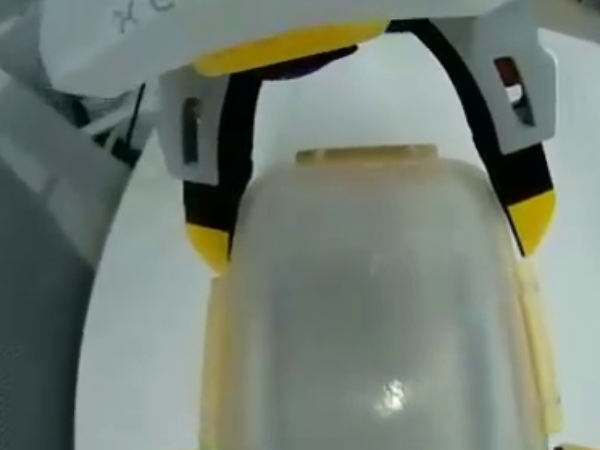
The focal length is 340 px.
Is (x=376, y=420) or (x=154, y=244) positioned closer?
(x=376, y=420)

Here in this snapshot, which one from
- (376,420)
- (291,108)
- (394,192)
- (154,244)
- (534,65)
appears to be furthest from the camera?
(291,108)

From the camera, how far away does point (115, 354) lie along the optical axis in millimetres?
203

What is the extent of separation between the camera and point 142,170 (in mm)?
304

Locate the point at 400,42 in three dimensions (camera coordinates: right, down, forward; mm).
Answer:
(104, -224, 357)

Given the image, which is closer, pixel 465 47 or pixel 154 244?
pixel 465 47

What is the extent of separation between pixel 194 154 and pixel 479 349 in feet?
0.424

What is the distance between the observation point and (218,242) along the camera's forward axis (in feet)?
0.454

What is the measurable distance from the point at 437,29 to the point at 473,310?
0.106 metres

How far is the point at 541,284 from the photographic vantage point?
0.543 ft

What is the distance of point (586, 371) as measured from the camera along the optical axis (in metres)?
0.128

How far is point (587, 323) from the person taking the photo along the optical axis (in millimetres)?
144

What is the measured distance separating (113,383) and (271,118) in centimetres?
24.5

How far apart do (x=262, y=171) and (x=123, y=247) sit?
12.8 centimetres

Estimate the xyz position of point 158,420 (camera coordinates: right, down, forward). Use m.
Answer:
(-0.093, 0.110, 0.171)

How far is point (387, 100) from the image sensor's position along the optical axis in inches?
11.26

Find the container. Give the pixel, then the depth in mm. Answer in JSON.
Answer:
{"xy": [378, 378], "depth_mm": 118}

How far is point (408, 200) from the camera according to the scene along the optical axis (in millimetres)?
148
